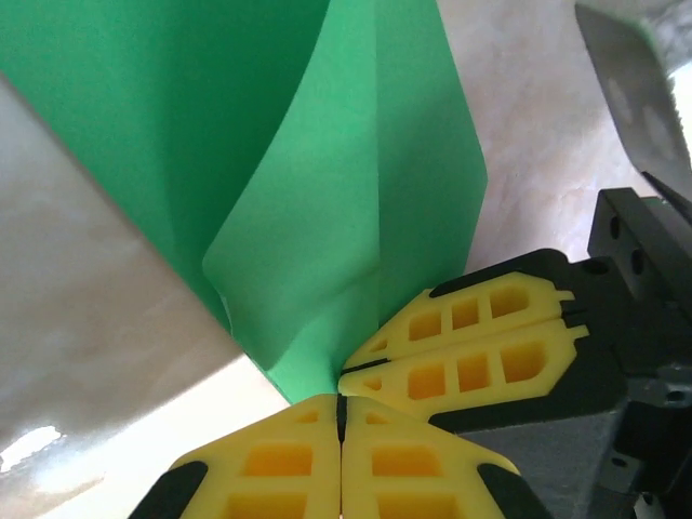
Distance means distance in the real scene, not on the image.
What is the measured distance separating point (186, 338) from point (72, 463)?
34 mm

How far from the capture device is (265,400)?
114 millimetres

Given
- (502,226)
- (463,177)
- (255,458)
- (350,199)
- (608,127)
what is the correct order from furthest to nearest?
(608,127) → (502,226) → (463,177) → (350,199) → (255,458)

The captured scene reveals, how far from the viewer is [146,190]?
81mm

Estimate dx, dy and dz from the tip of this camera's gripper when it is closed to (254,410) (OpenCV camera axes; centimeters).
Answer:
(-2.3, 0.5, 1.9)

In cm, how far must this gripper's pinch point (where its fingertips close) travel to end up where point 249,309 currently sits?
3.2

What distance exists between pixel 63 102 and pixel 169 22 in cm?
2.4

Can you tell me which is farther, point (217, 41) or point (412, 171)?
point (412, 171)

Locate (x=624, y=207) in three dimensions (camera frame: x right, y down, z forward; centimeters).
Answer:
(8.0, -1.6, 11.8)

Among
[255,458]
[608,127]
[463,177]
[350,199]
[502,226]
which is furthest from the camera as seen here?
[608,127]

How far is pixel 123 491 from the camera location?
97 mm

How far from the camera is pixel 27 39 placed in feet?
0.216

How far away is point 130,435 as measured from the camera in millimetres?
94

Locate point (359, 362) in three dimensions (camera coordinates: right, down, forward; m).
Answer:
(0.006, 0.029, 0.122)

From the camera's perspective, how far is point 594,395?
81 millimetres

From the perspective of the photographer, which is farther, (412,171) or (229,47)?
(412,171)

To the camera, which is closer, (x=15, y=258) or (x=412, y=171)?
(x=15, y=258)

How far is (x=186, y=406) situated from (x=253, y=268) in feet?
0.121

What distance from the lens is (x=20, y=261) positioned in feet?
0.240

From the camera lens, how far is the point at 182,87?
8.0 centimetres

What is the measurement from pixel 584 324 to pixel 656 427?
0.028 meters

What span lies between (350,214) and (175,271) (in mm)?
42

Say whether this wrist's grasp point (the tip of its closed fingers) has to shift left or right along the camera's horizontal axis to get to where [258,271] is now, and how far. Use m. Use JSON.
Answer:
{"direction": "left", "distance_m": 0.019}

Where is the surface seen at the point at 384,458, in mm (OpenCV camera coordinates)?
(8, 33, 72)

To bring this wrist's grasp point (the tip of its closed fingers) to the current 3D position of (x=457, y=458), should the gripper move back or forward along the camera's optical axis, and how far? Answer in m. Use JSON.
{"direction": "back", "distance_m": 0.028}

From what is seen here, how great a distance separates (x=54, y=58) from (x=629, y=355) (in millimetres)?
117

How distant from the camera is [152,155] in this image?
80 mm
